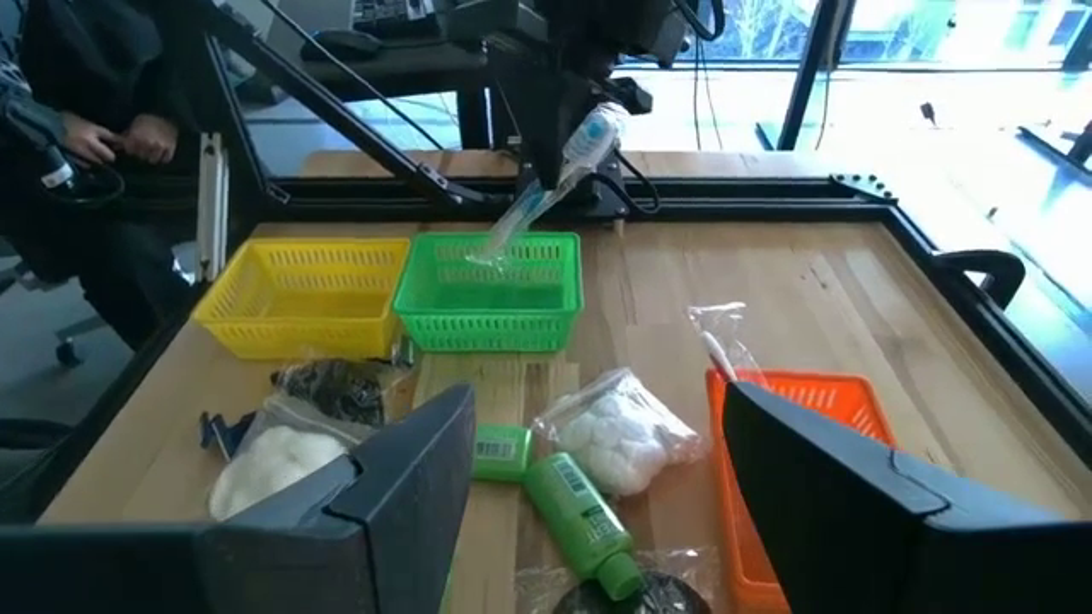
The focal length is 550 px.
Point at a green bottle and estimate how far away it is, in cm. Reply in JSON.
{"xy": [589, 534], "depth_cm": 32.3}
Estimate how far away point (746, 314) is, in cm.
51.3
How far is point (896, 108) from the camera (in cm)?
296.9
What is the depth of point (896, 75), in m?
3.250
